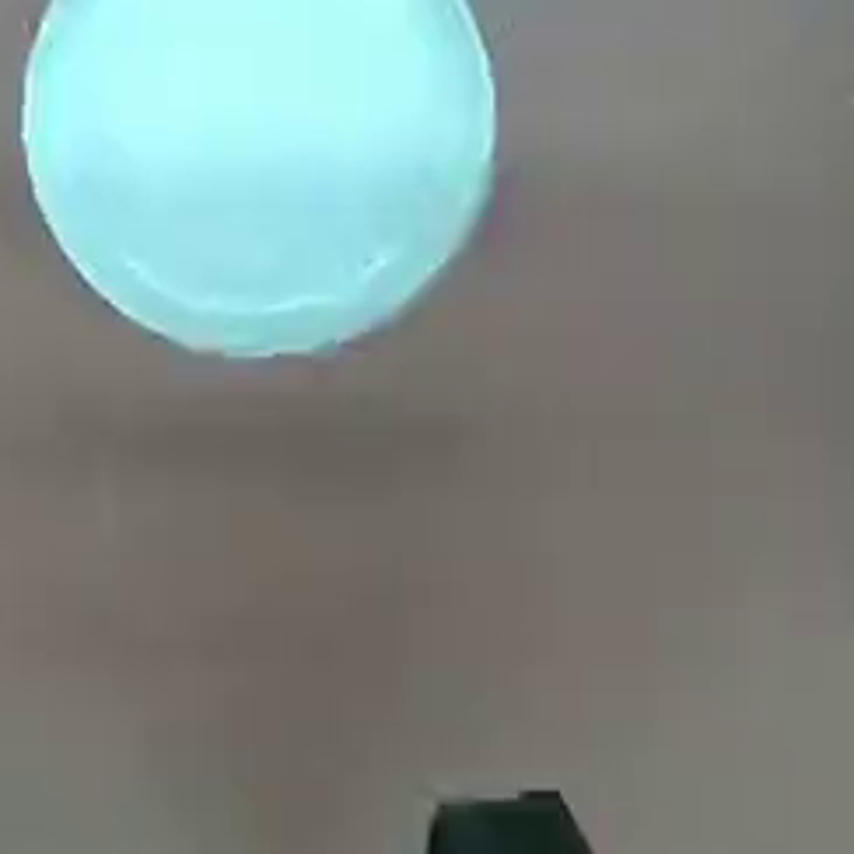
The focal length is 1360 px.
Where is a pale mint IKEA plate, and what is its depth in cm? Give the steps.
Pixel: (260, 89)
Endpoints: (26, 119), (491, 119)
Span in pixels = 491 - 26 = 465 px
Real span ≈ 18.3 cm
Depth = focal length × real span / span in pixels = 1360 × 18.3 / 465 = 53.5 cm
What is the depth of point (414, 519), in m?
0.603
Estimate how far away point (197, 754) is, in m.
0.642
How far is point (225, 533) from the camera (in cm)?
60.5
